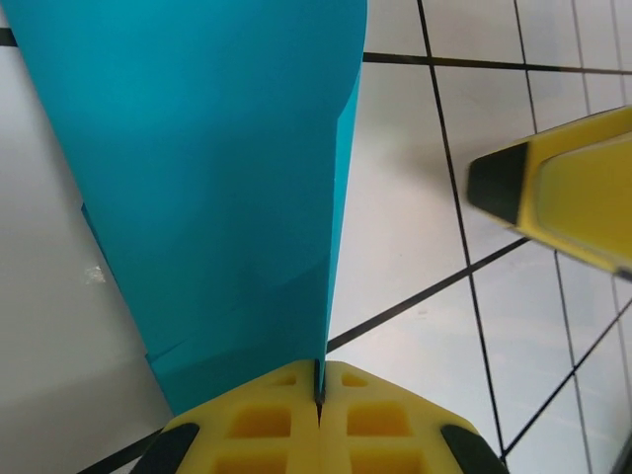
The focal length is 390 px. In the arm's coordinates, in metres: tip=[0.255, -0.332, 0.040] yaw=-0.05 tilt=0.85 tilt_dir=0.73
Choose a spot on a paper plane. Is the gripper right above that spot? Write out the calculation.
Paper plane: at (217, 178)
Going straight down, the gripper lands at: (282, 369)
Offset right in the image ≈ -0.019 m
Offset up in the image ≈ 0.052 m
Image right, in the arm's axes = (cos(yaw), sin(yaw)) = (cos(-0.05), sin(-0.05)) = (0.999, -0.050)
Image up, in the arm's axes = (-sin(yaw), cos(yaw)) = (0.050, 0.999)
Move = offset right * image right + offset up * image up = -0.019 * (0.999, -0.050) + 0.052 * (0.050, 0.999) = (-0.016, 0.053) m
New position = tip + move = (0.255, -0.332) + (-0.016, 0.053) = (0.239, -0.279) m
Length of the move = sqrt((-0.016)^2 + 0.053^2) = 0.055 m
Lined up (within 0.02 m)? 0.055 >= 0.02, so no
